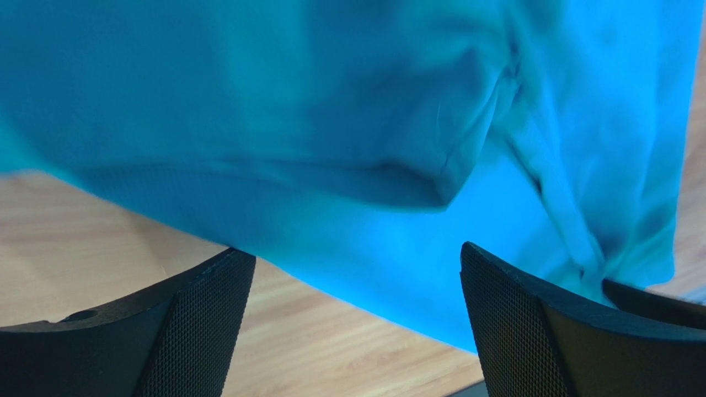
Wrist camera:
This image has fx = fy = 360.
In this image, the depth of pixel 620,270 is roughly 30.3 cm.
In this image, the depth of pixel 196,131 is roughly 11.2 cm.
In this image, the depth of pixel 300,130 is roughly 12.6 cm.
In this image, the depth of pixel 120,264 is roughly 13.4 cm.
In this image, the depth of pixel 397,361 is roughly 29.1 cm.
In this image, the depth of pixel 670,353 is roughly 4.8 cm.
